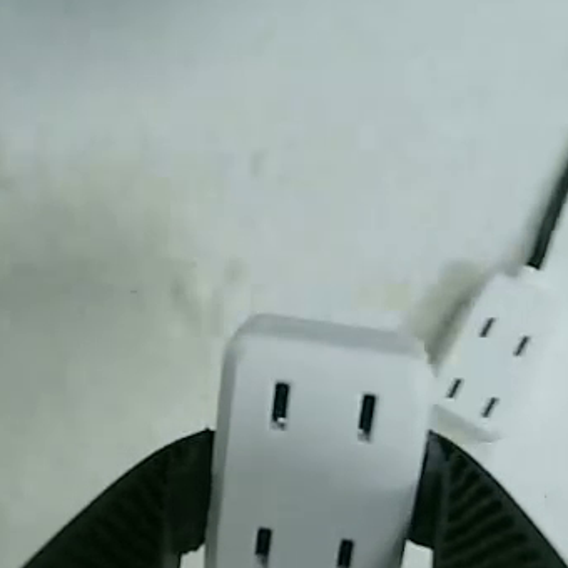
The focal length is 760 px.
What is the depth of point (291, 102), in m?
0.25
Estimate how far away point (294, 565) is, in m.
0.13
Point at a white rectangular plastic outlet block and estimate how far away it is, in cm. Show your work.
Pixel: (313, 498)
Edge pixels: (212, 477), (413, 504)
Size in the image = √((413 - 212)² + (504 - 477)²) = 203 px
Actual size ≈ 3.3 cm
Distance = focal length × actual size / size in the image = 760 × 3.3 / 203 = 12.4 cm
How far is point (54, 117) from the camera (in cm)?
26.4
